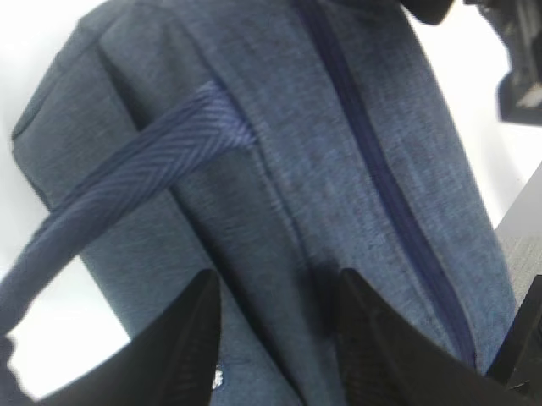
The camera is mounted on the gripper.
- Give me the depth of the surface at x=7, y=112. (in centimetres) Format: JSON
- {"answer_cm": 24.9}
- Report the depth value at the surface at x=423, y=388. (in centimetres) Format: JSON
- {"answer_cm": 6.6}
- How long would a straight line from the surface at x=11, y=223 to the surface at x=423, y=388 be in centimetres? Format: JSON
- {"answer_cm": 25.2}
- In terms of distance from the camera, does the surface at x=528, y=240 exceed the surface at x=11, y=223? Format: JSON
- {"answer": true}
